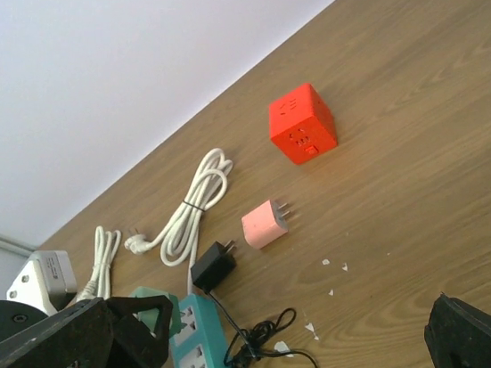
After turning the printed photo 180 degrees, which side of the red cube at (301, 125) is the plug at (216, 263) on, right or left?
right

A list of the two items meant to run from right to left was accidentally written left to right. Which item heads that mistaken list, the red cube at (301, 125) or the plug?
the plug

Reading the photo as a north-up map, which of the plug or the red cube at (301, 125) would you reach first when walking in from its northern edge?
the red cube

